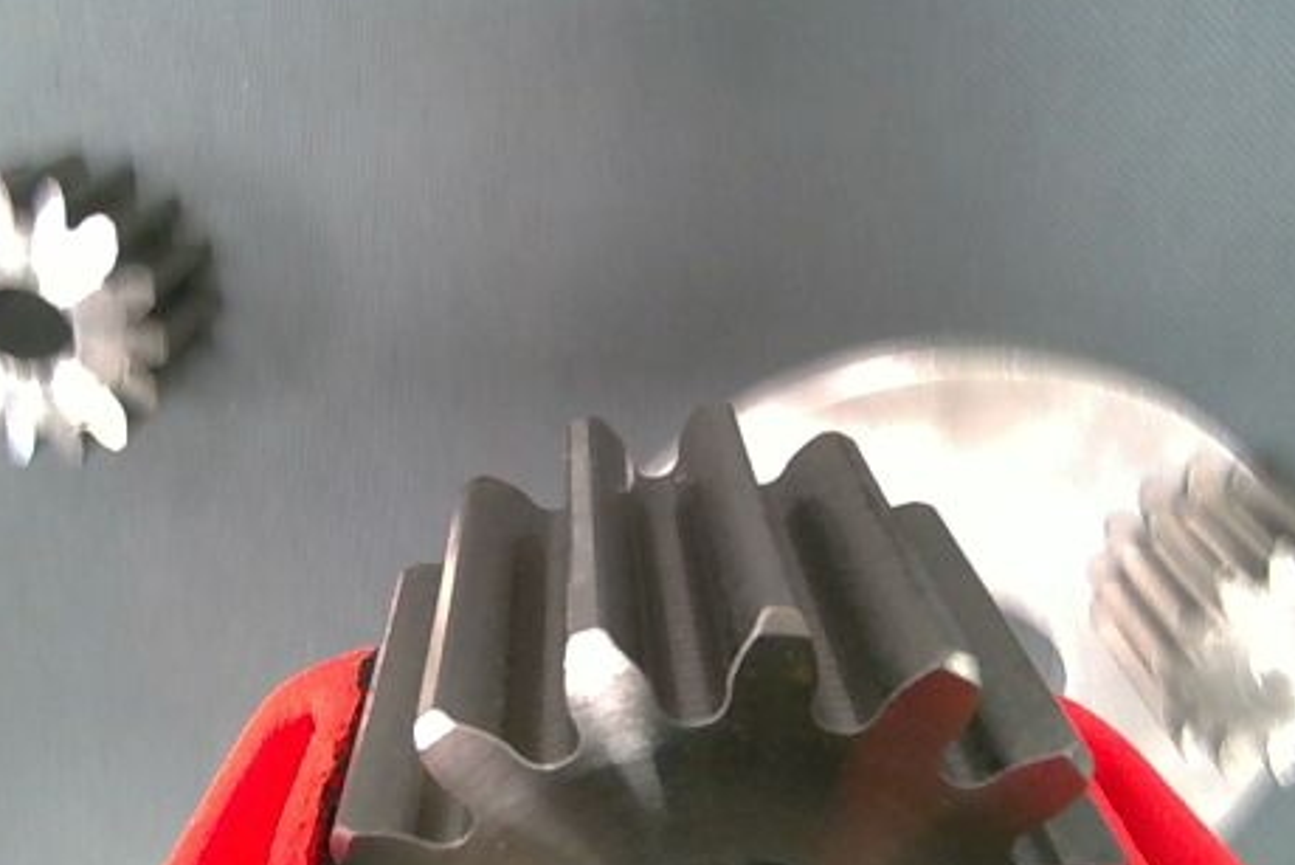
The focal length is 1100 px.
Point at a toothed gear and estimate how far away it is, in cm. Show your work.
Location: (713, 818)
Endpoints: (356, 755), (1082, 755)
Size in the image = 1082 - 356 = 726 px
Physical size ≈ 4.4 cm
Depth = focal length · physical size / size in the image = 1100 · 4.4 / 726 = 6.7 cm
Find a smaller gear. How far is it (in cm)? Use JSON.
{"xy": [43, 311], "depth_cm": 16.2}
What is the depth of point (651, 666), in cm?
6.3
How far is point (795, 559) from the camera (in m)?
0.072
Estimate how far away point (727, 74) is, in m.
0.167
